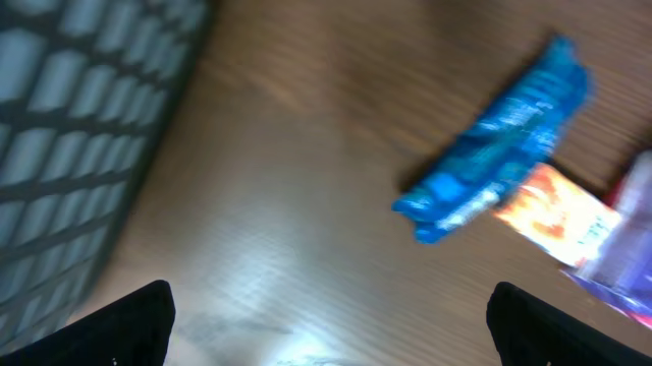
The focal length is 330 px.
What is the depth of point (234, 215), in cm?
29.1
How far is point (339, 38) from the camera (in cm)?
28.0
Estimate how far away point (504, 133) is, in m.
0.262
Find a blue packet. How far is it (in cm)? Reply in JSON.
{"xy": [485, 166], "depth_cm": 25.5}
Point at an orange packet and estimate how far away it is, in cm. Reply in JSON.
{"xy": [553, 212], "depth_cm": 25.3}
